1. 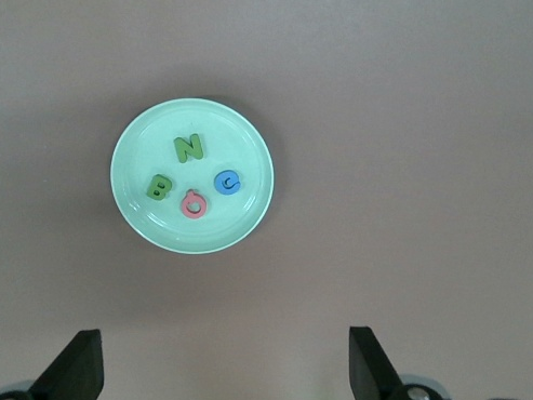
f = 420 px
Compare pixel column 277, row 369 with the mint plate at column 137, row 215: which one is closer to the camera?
the mint plate at column 137, row 215
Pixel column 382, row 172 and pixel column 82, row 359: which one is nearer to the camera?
pixel column 82, row 359
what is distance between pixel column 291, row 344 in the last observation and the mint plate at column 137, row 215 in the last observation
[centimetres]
29.5 centimetres
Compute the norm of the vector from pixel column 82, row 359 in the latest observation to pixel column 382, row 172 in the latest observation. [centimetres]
47.1 centimetres
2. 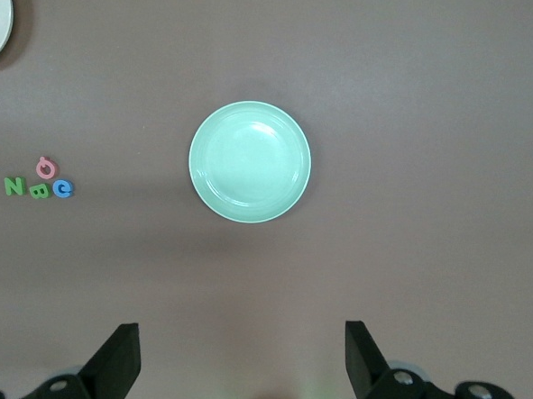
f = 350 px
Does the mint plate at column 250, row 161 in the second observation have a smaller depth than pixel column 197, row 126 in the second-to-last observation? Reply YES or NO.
NO
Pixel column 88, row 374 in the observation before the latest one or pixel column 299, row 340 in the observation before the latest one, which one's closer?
pixel column 88, row 374 in the observation before the latest one
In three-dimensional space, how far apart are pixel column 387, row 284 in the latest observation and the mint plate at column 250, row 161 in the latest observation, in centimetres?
32.9 centimetres
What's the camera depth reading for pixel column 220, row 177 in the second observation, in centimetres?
59.2 centimetres
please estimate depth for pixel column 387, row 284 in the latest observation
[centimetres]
62.7 centimetres
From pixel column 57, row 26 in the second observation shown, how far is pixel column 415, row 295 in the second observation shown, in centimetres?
76.2 centimetres
